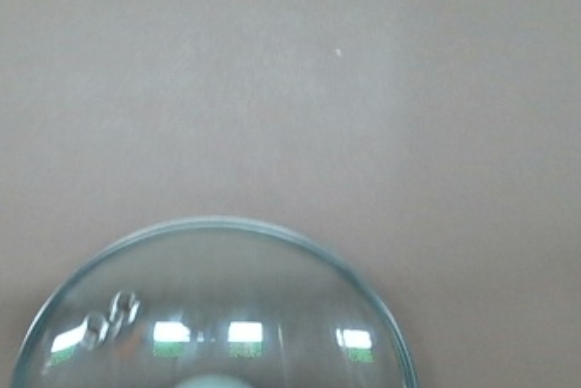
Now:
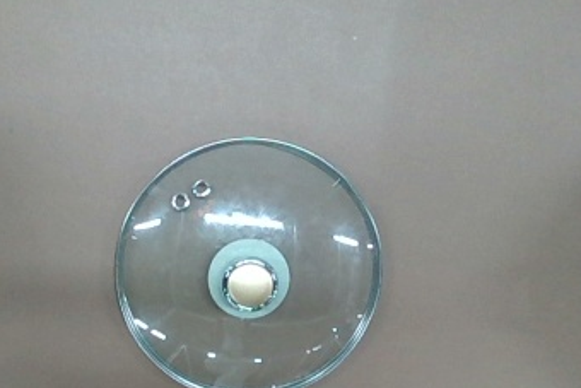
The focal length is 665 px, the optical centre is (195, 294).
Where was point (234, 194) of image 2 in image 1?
[178, 304]
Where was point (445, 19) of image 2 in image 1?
[473, 9]
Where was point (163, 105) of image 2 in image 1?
[55, 183]
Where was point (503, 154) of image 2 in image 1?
out of view
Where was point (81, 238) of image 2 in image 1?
out of view
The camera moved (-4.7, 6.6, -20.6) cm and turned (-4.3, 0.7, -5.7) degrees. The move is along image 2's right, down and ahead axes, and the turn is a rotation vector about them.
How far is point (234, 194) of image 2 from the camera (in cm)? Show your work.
In image 1: (178, 304)
Lens distortion: small
Corrected for the turn = (178, 304) rotated by (4.3, -0.7, 5.7) degrees = (171, 252)
Shift in x = 171 − 234 = -63 px
Pixels from centre = 171 − 195 = -24 px
Depth = (focal length × move right − pixels from centre × move ahead) ÷ shift = (665 × (-4.7) − (-24) × (-20.6)) ÷ (-63) = (-3125.5 − 494.4) ÷ (-63) = -3619.9 ÷ (-63) = 57.5 cm
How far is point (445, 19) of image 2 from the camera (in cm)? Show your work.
In image 1: (473, 9)
Lens distortion: small
Corrected for the turn = (473, 9) rotated by (4.3, -0.7, 5.7) degrees = (503, -20)
Shift in x = 503 − 445 = 58 px
Pixels from centre = 503 − 195 = 308 px
Depth = (focal length × move right − pixels from centre × move ahead) ÷ shift = (665 × (-4.7) − 308 × (-20.6)) ÷ 58 = (-3125.5 − (-6344.8)) ÷ 58 = 3219.3 ÷ 58 = 55.5 cm
